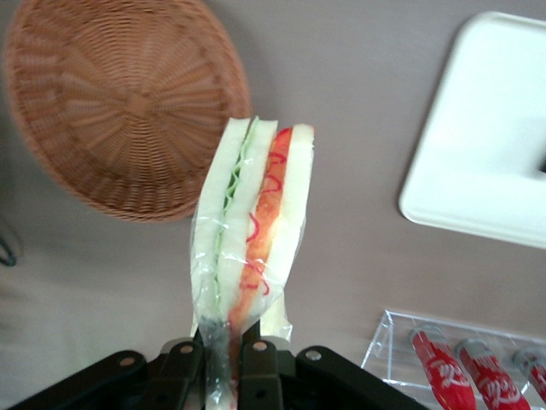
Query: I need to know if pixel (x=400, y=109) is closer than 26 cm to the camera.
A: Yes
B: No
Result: B
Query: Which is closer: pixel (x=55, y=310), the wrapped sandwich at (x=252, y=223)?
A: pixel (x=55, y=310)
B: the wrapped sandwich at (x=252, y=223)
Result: B
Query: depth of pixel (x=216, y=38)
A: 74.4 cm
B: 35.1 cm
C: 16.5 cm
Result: B
